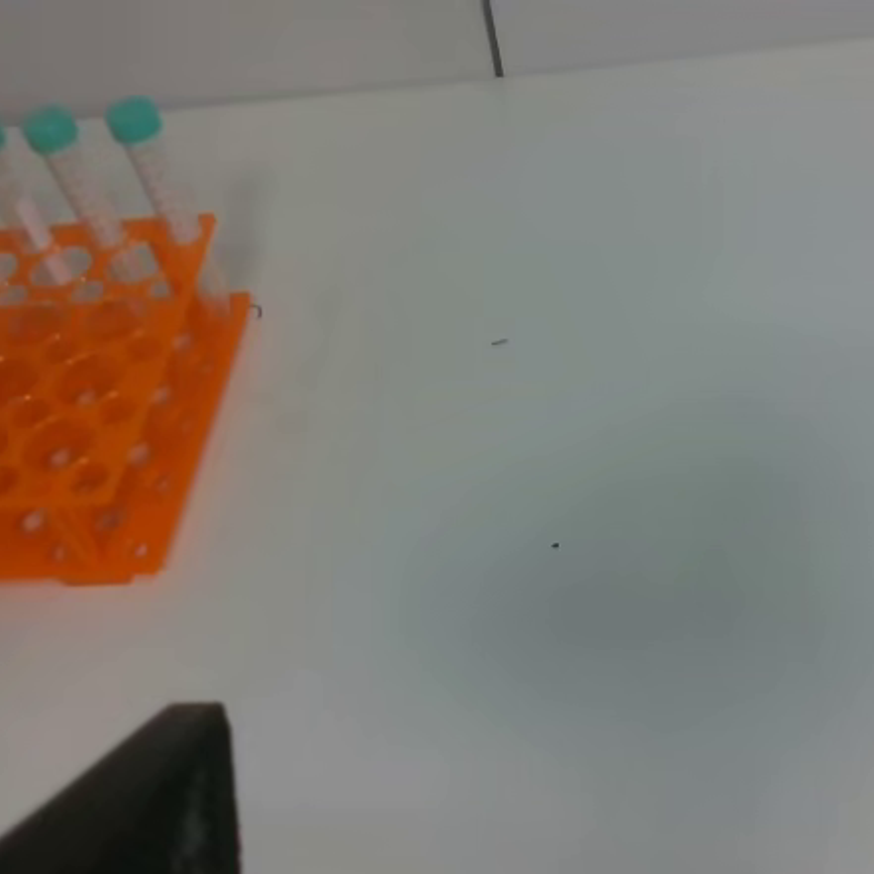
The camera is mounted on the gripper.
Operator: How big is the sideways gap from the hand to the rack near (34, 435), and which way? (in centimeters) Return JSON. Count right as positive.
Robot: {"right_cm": -20.2}
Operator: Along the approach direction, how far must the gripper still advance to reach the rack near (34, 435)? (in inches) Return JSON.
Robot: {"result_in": 13.5}
